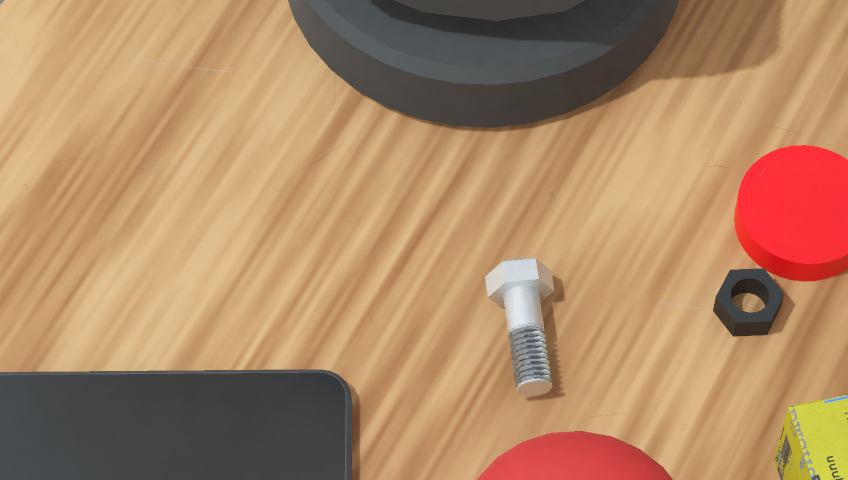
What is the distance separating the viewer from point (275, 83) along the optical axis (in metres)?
0.89

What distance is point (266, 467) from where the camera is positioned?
80.9cm

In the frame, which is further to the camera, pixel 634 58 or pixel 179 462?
pixel 634 58

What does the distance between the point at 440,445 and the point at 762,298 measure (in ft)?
0.38

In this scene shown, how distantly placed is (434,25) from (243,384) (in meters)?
0.14

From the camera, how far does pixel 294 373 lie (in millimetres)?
825

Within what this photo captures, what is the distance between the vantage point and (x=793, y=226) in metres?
0.84

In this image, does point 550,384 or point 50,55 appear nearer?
point 550,384

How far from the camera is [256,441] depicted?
814mm

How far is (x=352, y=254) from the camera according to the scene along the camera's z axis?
85.5 cm

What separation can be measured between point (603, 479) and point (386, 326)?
12.4cm

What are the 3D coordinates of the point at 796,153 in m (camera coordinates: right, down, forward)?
(0.123, -0.029, 0.858)

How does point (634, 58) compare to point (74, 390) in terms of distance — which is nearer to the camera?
point (74, 390)

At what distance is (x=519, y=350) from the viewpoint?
0.82 meters

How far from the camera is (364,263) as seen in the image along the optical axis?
0.85m

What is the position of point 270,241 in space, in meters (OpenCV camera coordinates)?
(-0.051, 0.001, 0.857)
